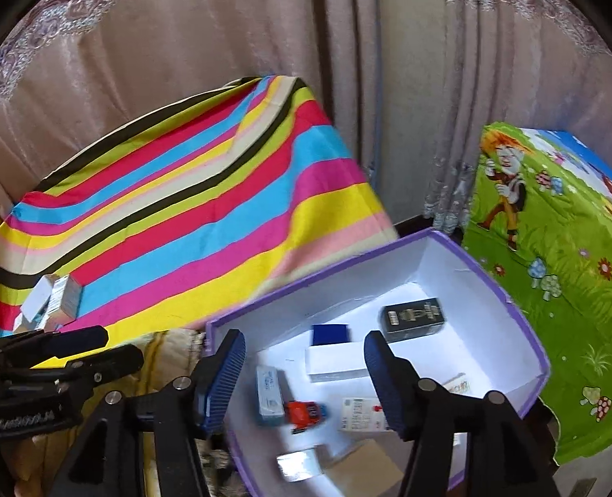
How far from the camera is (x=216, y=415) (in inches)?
2.51

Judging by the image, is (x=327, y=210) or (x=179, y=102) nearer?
(x=327, y=210)

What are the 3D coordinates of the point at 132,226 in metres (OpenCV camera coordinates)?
(-0.315, -0.046, 0.381)

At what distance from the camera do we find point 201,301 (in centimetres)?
25.9

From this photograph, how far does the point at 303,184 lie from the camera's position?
28.4 centimetres

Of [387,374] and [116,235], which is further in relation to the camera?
[116,235]

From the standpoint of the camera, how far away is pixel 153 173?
526 mm

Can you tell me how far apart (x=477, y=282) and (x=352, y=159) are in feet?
0.753

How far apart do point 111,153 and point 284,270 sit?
0.659 meters

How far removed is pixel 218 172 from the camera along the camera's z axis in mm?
457

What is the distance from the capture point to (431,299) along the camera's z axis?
304mm

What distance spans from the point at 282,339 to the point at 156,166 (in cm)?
53.7

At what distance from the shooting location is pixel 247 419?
0.669ft

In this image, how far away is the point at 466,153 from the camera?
739mm

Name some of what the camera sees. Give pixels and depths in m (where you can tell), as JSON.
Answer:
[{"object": "red toy", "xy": [305, 414], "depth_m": 0.219}, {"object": "black carton", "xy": [413, 319], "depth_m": 0.290}, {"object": "purple-rimmed box", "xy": [532, 345]}, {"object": "teal carton", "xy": [269, 394], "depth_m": 0.248}, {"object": "white carton", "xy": [338, 363], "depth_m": 0.263}]

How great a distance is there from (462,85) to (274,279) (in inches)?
34.73

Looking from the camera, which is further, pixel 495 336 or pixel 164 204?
pixel 164 204

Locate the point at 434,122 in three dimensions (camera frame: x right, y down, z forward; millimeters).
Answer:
(471, -471, 758)
